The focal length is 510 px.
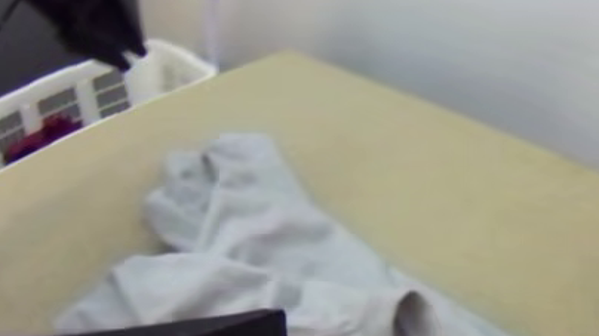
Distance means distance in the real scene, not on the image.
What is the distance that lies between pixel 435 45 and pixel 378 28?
0.413 feet

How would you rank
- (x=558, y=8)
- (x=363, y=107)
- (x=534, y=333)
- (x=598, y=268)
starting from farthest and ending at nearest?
(x=363, y=107), (x=558, y=8), (x=598, y=268), (x=534, y=333)

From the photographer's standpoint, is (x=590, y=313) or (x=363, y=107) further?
(x=363, y=107)

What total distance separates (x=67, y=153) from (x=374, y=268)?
21.11 inches

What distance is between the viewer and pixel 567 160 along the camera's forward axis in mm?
532

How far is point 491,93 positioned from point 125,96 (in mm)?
882

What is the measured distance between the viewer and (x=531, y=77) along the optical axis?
2.062ft

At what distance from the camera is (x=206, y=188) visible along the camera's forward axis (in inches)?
22.32

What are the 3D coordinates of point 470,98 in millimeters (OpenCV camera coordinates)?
(254, -107, 732)

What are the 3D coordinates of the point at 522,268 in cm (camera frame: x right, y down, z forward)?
(18.8, 8.7, 40.0)

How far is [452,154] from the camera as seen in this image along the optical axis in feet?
1.88

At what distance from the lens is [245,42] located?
121.9cm

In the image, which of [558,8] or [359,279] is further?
[558,8]

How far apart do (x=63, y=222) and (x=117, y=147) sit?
17.4 centimetres

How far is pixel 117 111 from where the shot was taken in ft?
3.97

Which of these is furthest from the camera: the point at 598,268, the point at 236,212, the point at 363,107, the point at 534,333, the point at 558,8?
the point at 363,107

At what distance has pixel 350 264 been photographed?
42.9cm

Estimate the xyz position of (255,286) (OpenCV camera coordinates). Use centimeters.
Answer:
(-3.4, 8.4, 36.4)

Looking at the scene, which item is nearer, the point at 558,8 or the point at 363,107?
the point at 558,8

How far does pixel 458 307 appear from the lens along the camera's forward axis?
0.38 meters

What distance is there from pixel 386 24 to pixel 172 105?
374 mm

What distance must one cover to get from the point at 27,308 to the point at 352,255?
335 mm

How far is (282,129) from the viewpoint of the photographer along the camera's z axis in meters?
0.68
